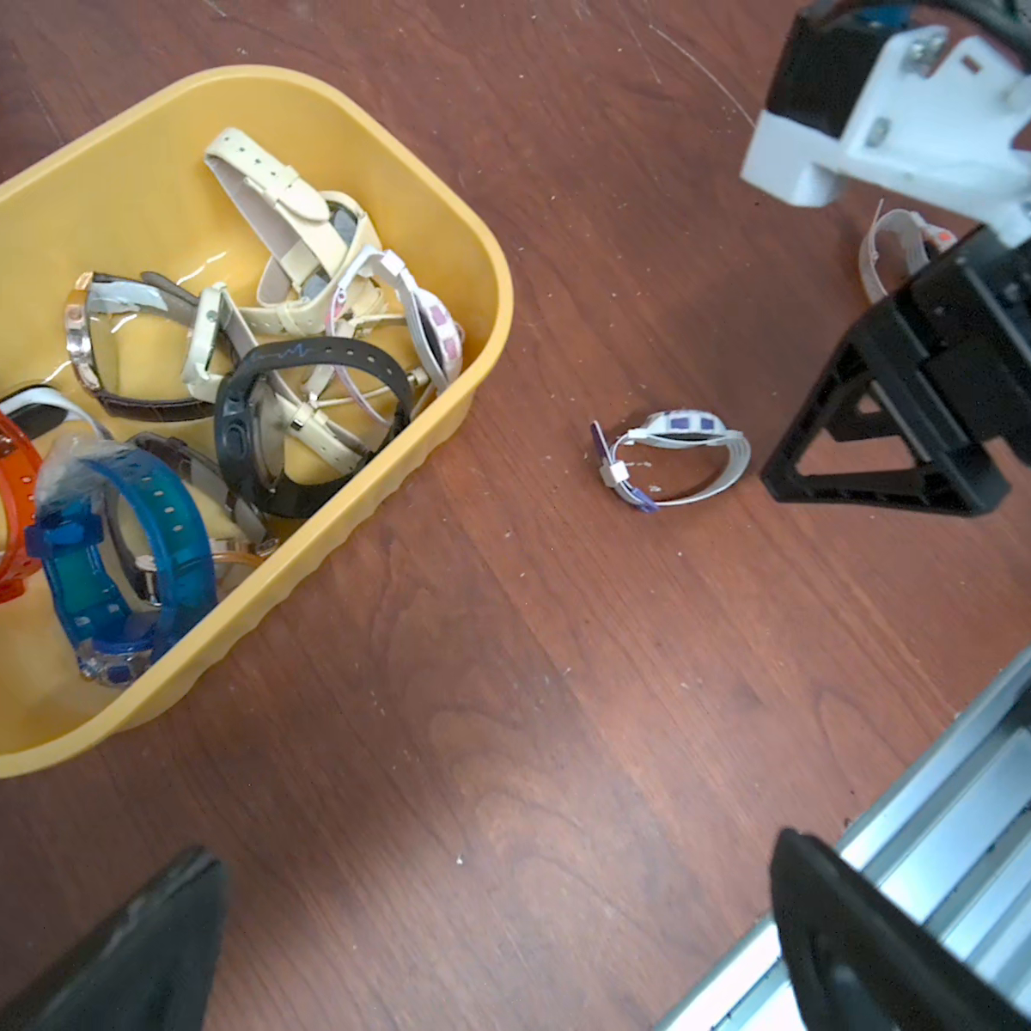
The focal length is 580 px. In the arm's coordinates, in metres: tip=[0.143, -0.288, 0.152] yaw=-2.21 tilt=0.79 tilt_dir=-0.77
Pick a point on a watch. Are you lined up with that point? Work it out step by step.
Watch: pixel (673, 455)
Spot straight below the gripper: (461, 776)
Offset right in the picture ≈ 0.098 m
Offset up in the picture ≈ 0.134 m
Picture right, in the arm's axes = (cos(yaw), sin(yaw)) = (cos(-2.21), sin(-2.21)) = (-0.597, -0.803)
Picture up, in the arm's axes = (-sin(yaw), cos(yaw)) = (0.803, -0.597)
Move = offset right · picture right + offset up · picture up = 0.098 · (-0.597, -0.803) + 0.134 · (0.803, -0.597) = (0.049, -0.159) m
Goal = tip + move = (0.143, -0.288) + (0.049, -0.159) = (0.192, -0.447) m
Distance to move = √(0.049² + (-0.159)²) = 0.166 m
Lined up (within 0.02 m)? 0.166 ≥ 0.02, so no
